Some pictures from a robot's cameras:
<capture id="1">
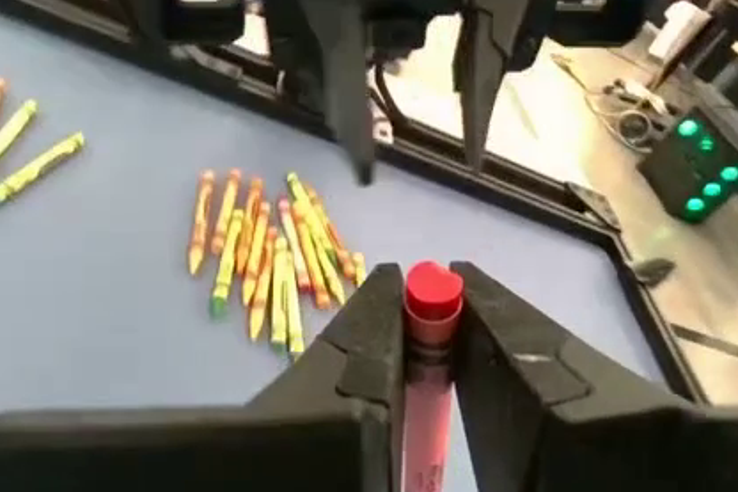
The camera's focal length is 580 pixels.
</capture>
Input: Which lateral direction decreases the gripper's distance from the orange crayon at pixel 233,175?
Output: left
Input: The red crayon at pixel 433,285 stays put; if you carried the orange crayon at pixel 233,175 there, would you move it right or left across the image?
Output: right
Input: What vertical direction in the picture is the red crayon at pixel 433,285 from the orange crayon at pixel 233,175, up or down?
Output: down
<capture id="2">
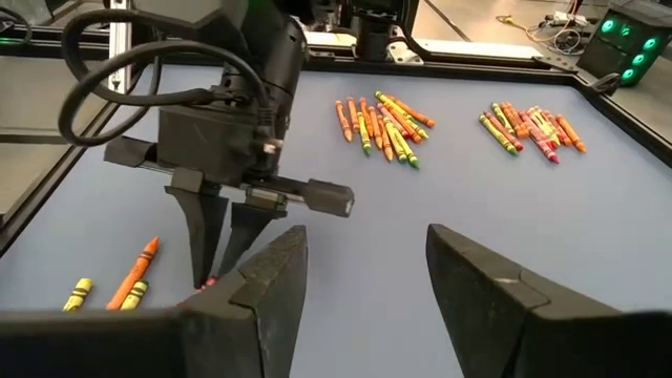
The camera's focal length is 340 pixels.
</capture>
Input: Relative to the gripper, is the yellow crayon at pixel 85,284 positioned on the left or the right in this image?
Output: left
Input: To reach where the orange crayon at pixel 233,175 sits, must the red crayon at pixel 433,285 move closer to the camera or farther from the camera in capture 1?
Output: farther
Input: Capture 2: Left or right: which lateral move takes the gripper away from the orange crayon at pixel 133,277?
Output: right
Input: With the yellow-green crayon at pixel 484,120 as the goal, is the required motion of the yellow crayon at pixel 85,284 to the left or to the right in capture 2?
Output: right
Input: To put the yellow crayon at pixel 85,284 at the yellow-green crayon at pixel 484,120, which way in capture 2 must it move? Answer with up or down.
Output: up
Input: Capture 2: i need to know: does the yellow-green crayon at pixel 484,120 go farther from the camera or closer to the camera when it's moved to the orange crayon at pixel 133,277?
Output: closer
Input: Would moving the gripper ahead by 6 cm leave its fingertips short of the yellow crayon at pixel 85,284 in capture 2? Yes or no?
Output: Yes
